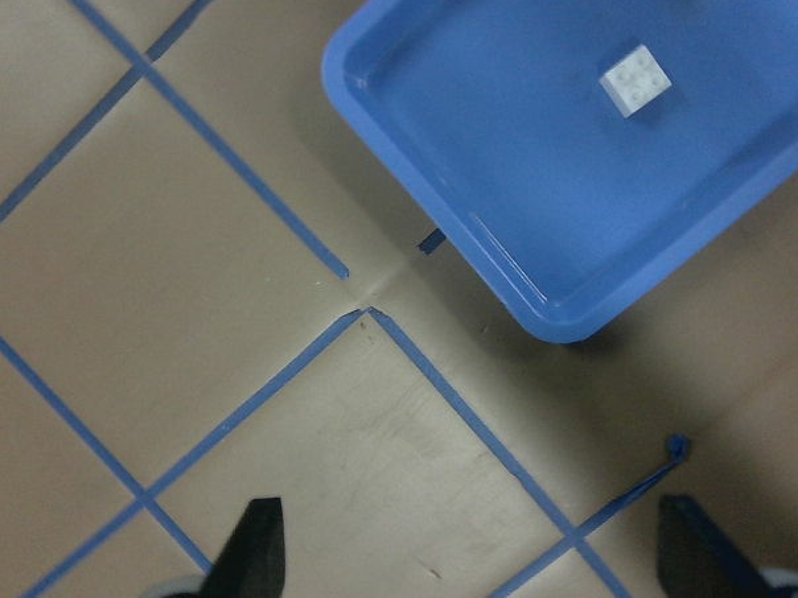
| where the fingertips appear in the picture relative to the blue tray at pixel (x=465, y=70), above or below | below |
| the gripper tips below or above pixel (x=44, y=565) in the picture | above |
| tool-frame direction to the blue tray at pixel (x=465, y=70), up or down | up |
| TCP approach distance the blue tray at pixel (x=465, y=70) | 0.30 m |
